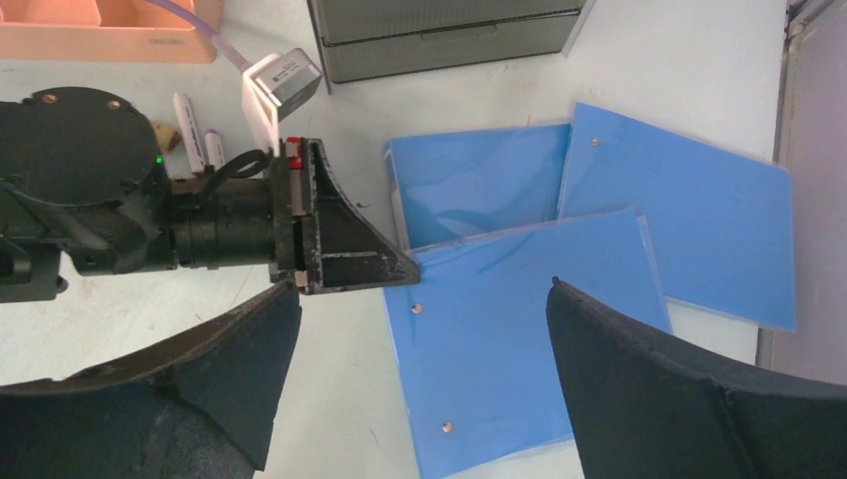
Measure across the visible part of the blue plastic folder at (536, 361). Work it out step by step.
True size: about 16.3 cm
Endpoints: (507, 230), (554, 441)
Apparent size = sqrt((554 - 507)^2 + (441 - 230)^2) = 216 px
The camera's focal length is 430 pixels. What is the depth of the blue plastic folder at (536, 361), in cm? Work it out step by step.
Depth = focal length * true size / apparent size = 430 * 16.3 / 216 = 32.4 cm
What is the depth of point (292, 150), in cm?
26.4
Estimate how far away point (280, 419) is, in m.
0.32
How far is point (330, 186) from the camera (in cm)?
28.2
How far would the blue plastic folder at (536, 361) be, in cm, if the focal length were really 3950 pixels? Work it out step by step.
Depth = focal length * true size / apparent size = 3950 * 16.3 / 216 = 298.1 cm
